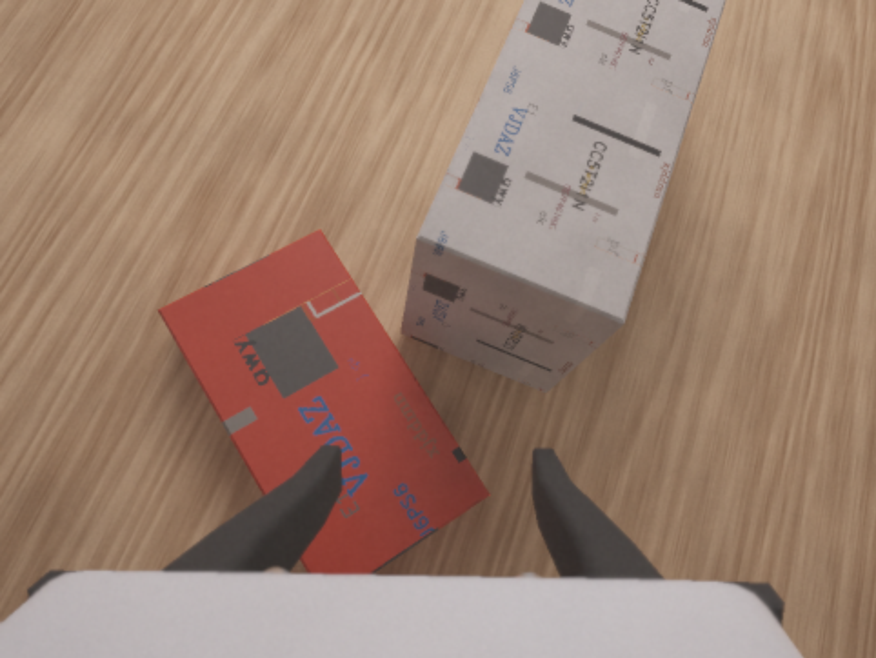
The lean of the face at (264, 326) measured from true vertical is 90°.
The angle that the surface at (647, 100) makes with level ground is 0°.
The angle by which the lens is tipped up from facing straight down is 20°.
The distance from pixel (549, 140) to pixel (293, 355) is 92mm.
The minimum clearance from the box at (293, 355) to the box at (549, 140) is 7mm.
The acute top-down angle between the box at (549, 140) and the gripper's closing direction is 70°.
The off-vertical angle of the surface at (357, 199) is 90°.
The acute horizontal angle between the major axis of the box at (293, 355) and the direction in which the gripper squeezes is 56°.
